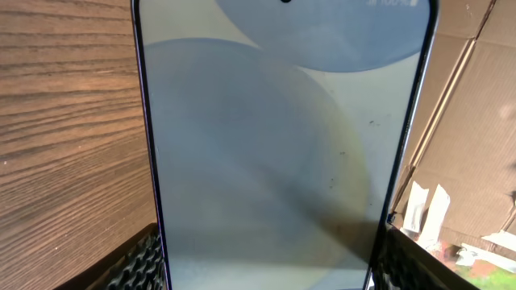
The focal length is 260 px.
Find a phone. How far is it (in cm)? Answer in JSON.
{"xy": [282, 79], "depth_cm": 6.8}
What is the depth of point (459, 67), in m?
0.70
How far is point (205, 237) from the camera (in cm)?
8.5
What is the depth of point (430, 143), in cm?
78.4
